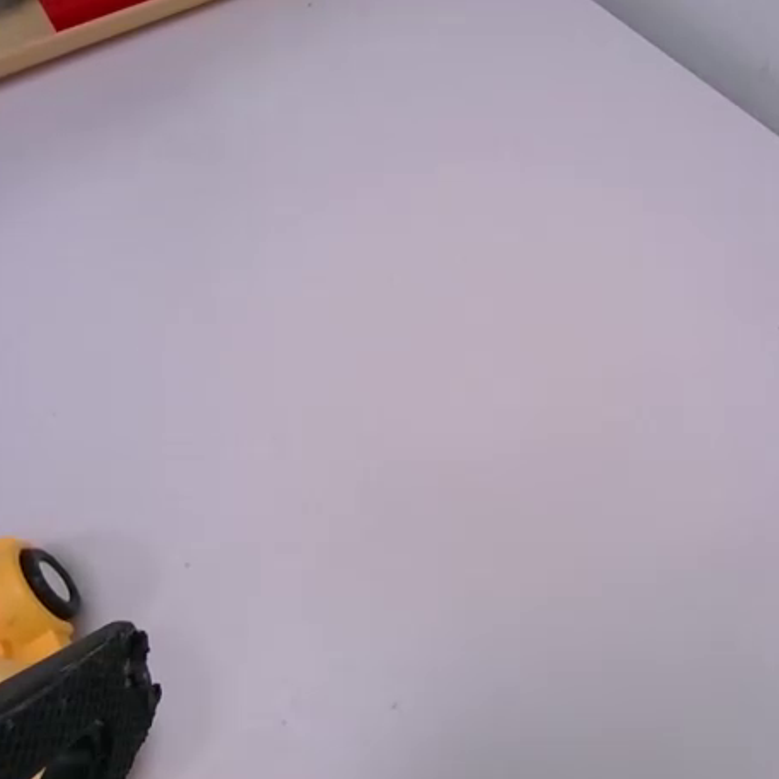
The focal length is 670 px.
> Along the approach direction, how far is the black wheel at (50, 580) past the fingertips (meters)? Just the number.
0.107
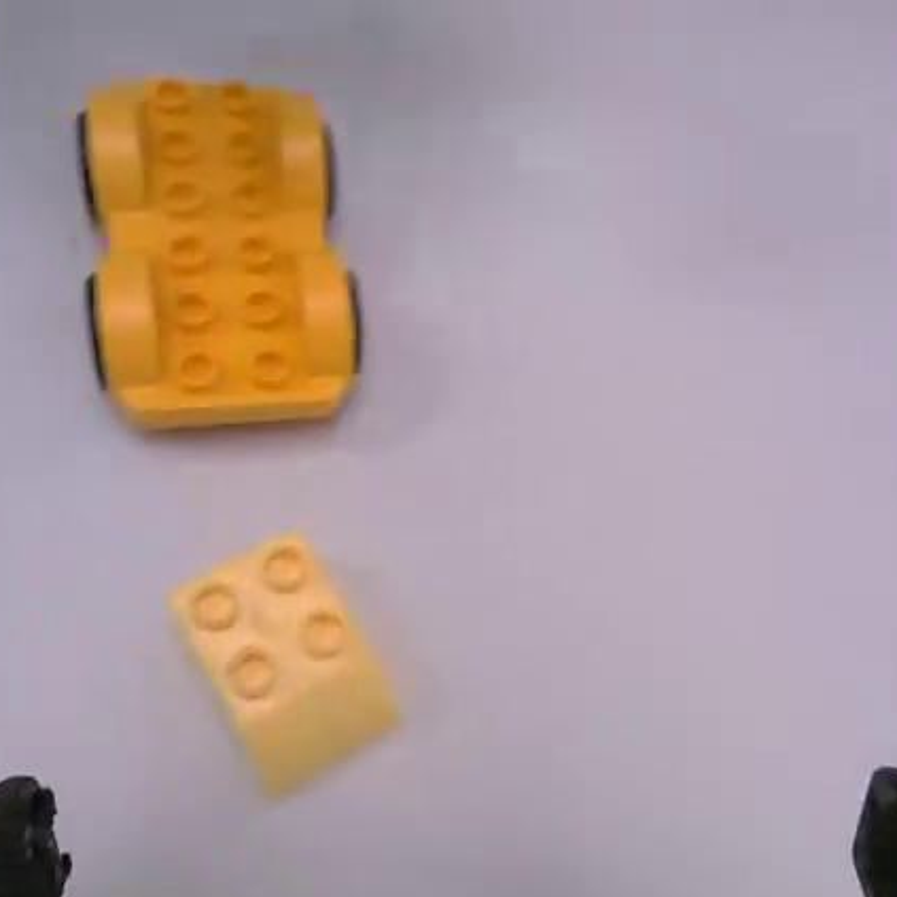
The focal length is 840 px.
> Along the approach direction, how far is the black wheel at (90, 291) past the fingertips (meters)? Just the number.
0.114
